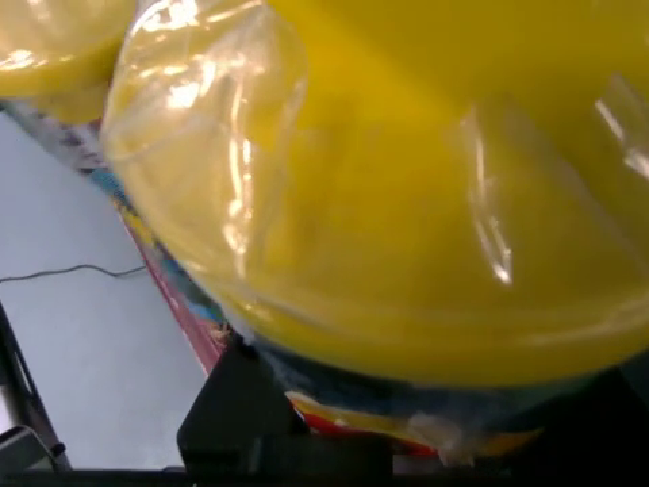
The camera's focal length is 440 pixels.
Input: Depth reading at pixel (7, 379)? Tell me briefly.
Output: The range from the camera to pixel (7, 379) is 1.5 ft.
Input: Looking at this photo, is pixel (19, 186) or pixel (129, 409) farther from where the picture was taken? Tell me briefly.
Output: Given pixel (19, 186) and pixel (129, 409), the farther one from the lens is pixel (19, 186).
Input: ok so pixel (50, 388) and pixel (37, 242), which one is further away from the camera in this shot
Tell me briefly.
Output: Between pixel (50, 388) and pixel (37, 242), the object deeper in the scene is pixel (37, 242).
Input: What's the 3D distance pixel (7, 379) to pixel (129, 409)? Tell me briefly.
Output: The segment joining pixel (7, 379) and pixel (129, 409) has a length of 2.6 ft.
